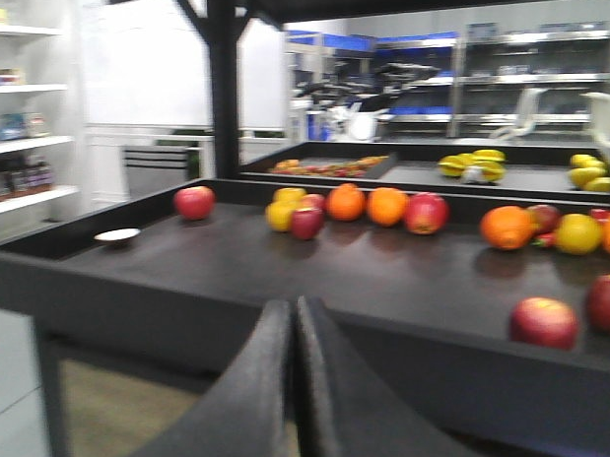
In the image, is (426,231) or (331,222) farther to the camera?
(331,222)

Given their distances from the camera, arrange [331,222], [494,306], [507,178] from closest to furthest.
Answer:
[494,306]
[331,222]
[507,178]

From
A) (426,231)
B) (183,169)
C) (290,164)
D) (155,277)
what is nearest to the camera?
(155,277)

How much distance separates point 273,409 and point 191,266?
902mm

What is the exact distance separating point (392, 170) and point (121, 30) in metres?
1.48

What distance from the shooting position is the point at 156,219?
126.3cm

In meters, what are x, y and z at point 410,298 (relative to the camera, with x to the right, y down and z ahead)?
(0.170, 0.113, 0.798)

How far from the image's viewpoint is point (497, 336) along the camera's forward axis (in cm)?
68.2

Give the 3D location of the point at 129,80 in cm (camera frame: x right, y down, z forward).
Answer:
(-85.6, -72.5, 235.0)

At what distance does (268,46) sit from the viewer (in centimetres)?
198.3

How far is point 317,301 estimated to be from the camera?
5.06 inches

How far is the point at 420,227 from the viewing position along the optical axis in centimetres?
108.5

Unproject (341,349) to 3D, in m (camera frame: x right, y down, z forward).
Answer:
(0.007, 0.023, 0.095)

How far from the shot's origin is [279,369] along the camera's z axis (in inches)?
3.35

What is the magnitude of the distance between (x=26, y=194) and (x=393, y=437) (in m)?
3.06

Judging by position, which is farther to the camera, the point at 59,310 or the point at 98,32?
the point at 98,32

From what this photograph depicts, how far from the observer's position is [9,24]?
276.7 centimetres

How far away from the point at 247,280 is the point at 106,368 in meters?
0.29

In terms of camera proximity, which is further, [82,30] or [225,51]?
[82,30]

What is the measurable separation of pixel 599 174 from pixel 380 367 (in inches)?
46.74

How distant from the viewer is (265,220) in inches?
48.97

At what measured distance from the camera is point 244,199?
1.41 metres

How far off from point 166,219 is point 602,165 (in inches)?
53.11
